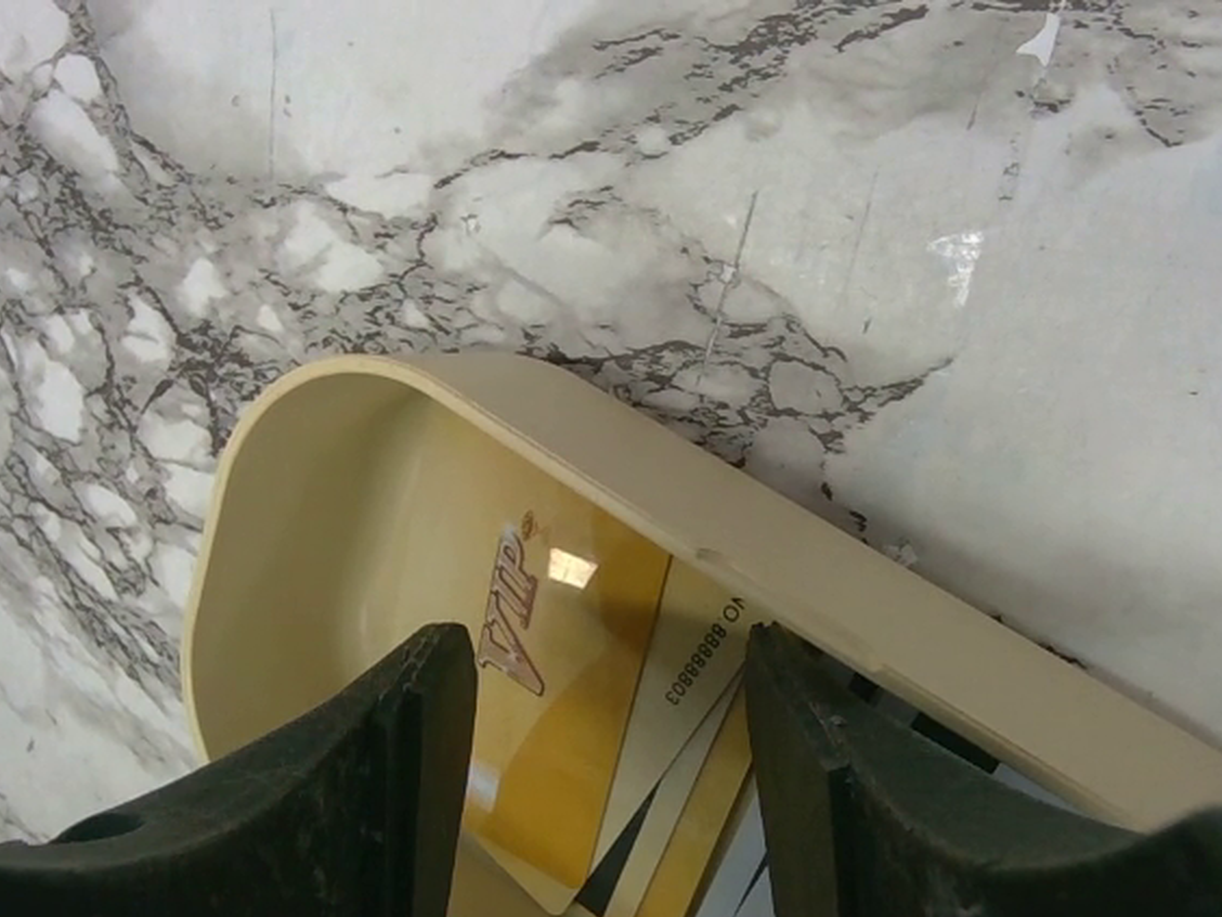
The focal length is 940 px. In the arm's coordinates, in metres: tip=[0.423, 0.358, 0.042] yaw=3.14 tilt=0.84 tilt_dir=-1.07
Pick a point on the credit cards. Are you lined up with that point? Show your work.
Credit cards: pixel (581, 716)
Going straight down, the gripper lands at: (645, 626)
Offset right in the picture ≈ -0.014 m
Offset up in the picture ≈ -0.019 m
Picture right, in the arm's axes = (cos(yaw), sin(yaw)) = (cos(3.14), sin(3.14)) = (-1.000, 0.002)
Picture up, in the arm's axes = (-sin(yaw), cos(yaw)) = (-0.002, -1.000)
Move = offset right * picture right + offset up * picture up = -0.014 * (-1.000, 0.002) + (-0.019) * (-0.002, -1.000) = (0.014, 0.019) m
New position = tip + move = (0.423, 0.358) + (0.014, 0.019) = (0.437, 0.377) m
Length of the move = sqrt(0.014^2 + 0.019^2) = 0.024 m
Lined up (within 0.02 m)? 0.024 >= 0.02, so no
